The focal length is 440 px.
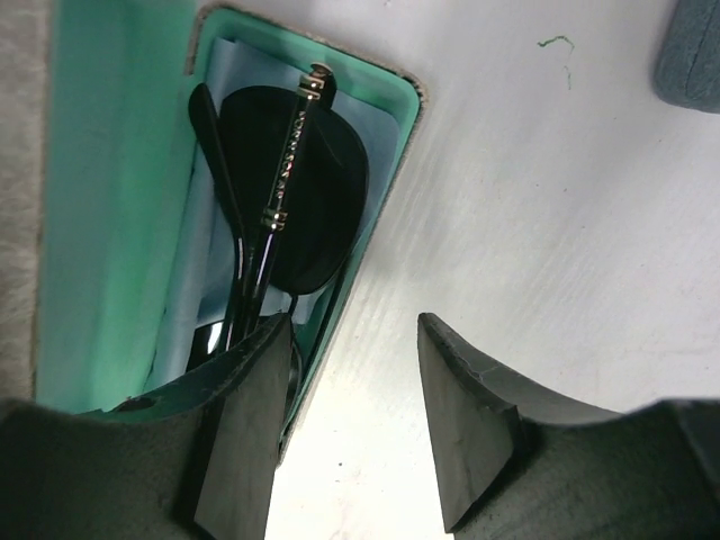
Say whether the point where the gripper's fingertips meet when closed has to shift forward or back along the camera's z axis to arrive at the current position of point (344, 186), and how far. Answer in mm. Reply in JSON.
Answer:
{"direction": "back", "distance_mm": 19}

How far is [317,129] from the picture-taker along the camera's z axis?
12.3 cm

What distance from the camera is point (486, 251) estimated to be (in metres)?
0.162

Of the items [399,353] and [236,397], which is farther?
[399,353]

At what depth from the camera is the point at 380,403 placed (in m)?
0.191

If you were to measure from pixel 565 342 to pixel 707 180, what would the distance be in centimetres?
7.7

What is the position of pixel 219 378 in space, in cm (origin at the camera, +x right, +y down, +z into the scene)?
(-2.9, 2.2, 8.9)

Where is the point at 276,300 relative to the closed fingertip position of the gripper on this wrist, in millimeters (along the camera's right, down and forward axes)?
(-27, -7, 4)

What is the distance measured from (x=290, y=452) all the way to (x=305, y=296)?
0.091 meters

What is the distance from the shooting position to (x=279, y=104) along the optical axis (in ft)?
0.418

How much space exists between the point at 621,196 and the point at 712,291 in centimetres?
6.0

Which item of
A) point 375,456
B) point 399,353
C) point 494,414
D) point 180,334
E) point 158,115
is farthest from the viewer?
point 375,456

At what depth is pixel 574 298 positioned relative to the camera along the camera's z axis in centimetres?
17.1

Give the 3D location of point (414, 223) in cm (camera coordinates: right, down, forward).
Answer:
(1.9, -1.7, 15.6)

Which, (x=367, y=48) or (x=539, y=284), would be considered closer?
(x=367, y=48)

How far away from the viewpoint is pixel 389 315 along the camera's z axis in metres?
0.172

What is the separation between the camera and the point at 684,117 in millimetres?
143

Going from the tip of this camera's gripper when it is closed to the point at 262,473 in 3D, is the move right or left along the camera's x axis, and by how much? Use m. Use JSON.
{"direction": "left", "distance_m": 0.021}

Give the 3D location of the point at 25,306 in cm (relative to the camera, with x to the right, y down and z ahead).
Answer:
(-5.7, 0.6, 7.3)

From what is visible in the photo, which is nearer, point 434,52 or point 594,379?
point 434,52

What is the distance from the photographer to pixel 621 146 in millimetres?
147

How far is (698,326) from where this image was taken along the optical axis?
0.178 metres

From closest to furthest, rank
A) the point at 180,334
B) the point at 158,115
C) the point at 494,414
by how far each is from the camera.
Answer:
the point at 494,414 → the point at 158,115 → the point at 180,334

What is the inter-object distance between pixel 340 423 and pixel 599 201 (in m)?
0.138

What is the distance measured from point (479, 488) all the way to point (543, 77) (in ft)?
0.401

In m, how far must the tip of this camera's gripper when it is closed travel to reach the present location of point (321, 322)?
0.018

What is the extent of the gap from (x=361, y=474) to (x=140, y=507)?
6.79 inches
